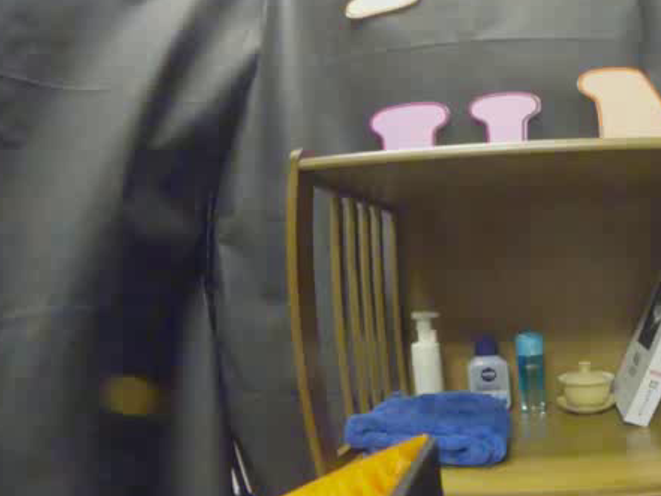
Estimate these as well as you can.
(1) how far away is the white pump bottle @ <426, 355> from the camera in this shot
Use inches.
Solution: 28.2
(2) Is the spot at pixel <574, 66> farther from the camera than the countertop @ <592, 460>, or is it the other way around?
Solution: spot at pixel <574, 66>
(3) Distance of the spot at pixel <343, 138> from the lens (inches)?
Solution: 37.6
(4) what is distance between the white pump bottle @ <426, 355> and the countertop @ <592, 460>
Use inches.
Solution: 12.6
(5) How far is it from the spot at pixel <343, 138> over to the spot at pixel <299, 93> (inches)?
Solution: 6.1
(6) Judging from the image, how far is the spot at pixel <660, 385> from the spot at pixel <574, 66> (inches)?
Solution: 26.8
